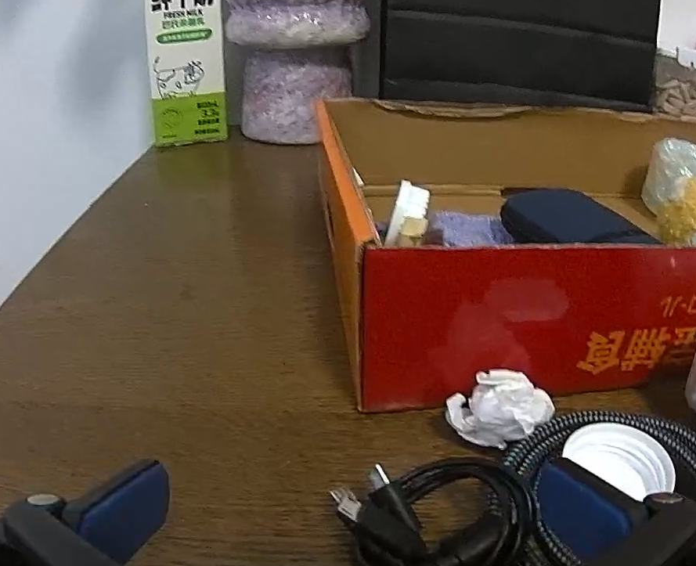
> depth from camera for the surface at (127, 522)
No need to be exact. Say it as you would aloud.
one hundred thirteen millimetres
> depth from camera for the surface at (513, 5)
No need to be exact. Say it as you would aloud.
four hundred sixty-eight millimetres
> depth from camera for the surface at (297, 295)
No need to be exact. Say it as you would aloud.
two hundred ninety-nine millimetres
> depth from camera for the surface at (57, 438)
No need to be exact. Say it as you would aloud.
two hundred six millimetres
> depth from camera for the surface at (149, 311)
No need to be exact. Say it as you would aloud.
two hundred eighty-six millimetres
